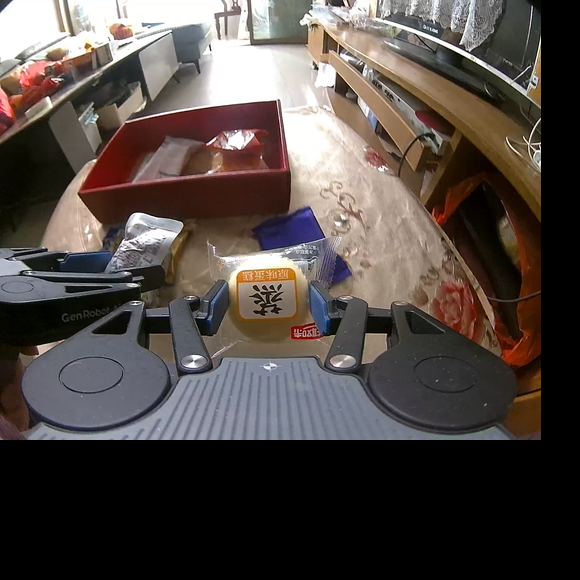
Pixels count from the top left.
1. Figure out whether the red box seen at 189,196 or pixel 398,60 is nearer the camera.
red box seen at 189,196
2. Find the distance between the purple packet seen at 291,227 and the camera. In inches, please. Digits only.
11.5
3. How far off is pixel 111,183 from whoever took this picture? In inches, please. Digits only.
13.5
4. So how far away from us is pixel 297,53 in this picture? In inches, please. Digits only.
72.0
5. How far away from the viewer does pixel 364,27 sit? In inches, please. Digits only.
31.5
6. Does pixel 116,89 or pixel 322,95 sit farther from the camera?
pixel 322,95
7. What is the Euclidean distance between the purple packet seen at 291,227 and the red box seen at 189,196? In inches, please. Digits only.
4.9
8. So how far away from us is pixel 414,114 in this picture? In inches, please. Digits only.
15.9
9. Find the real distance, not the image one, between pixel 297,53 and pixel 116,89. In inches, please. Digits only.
64.4
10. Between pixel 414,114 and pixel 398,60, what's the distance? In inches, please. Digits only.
8.0
